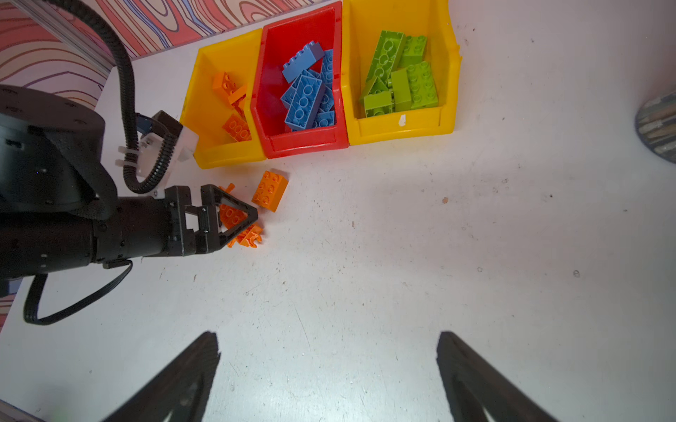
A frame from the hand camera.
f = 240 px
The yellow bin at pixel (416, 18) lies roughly 38.8 centimetres from the fingertips.
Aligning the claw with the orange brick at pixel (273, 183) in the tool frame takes 6.8 centimetres left and 3.0 centimetres down.
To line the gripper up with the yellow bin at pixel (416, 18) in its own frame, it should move 12.9 centimetres right and 16.1 centimetres up.
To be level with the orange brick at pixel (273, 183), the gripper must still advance 25.2 centimetres.
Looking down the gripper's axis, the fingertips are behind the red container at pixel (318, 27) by 35.0 centimetres.
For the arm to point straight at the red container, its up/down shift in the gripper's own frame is 15.5 centimetres up.
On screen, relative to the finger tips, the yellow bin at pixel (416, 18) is higher.
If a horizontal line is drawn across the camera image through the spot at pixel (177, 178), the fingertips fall below it.
